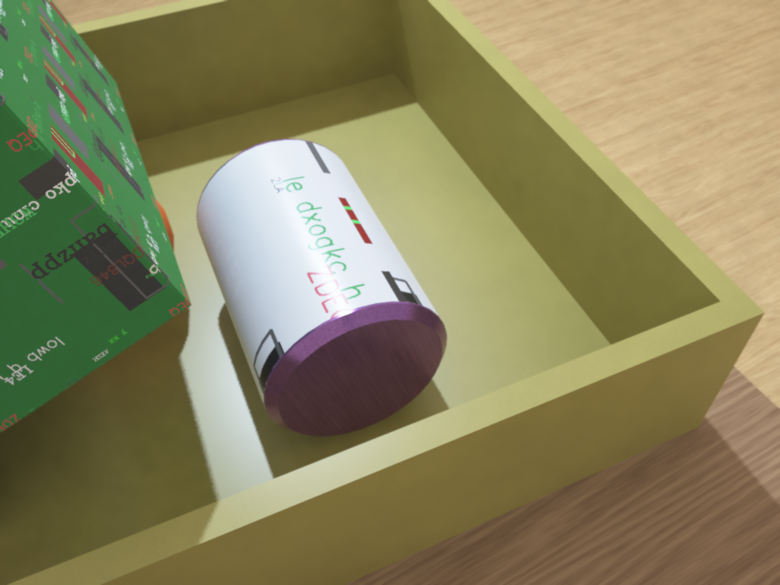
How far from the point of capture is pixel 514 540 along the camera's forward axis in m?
0.273

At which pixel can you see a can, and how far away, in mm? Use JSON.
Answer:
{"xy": [316, 290], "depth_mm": 255}

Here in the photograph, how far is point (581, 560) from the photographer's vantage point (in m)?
0.267

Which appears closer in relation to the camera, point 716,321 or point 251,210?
point 716,321

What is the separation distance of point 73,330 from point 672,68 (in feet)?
6.104

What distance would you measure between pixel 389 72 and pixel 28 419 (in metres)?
0.297

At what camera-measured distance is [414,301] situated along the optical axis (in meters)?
0.261

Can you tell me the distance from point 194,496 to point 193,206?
170 mm

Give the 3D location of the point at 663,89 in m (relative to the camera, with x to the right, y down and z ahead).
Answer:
(0.649, -0.482, 1.731)

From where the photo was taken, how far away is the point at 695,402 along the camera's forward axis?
0.280 metres

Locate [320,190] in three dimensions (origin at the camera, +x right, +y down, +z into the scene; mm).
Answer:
(-28, -41, 291)

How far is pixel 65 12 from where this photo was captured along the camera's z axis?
2037 millimetres

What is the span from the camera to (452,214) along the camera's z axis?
385 millimetres

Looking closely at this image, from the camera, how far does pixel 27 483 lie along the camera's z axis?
28.9cm

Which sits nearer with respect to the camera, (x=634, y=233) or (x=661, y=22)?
(x=634, y=233)

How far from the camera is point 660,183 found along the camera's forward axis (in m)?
1.511

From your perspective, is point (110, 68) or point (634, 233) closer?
point (634, 233)

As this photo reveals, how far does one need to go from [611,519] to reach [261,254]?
166 millimetres
